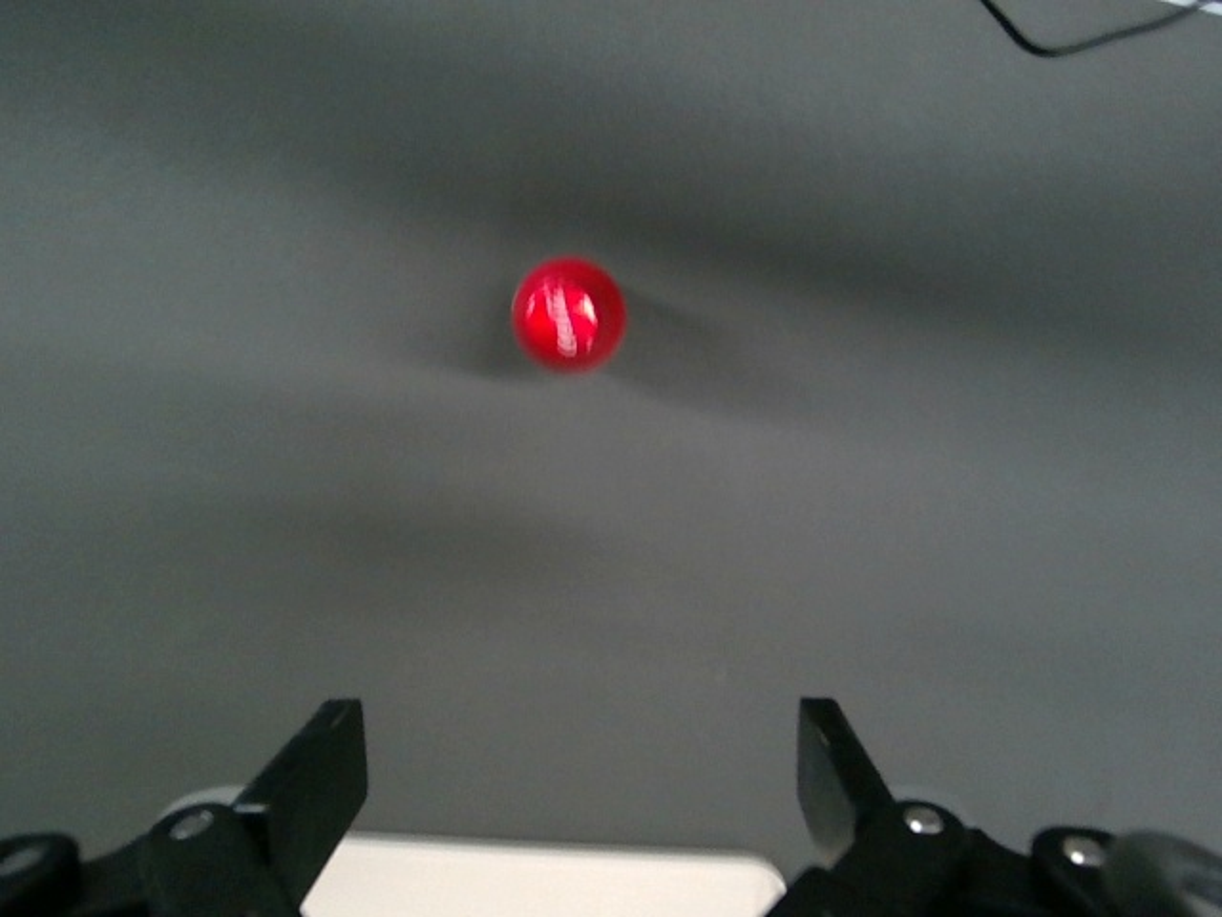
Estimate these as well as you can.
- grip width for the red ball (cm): 4.3
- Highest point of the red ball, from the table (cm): 15.0
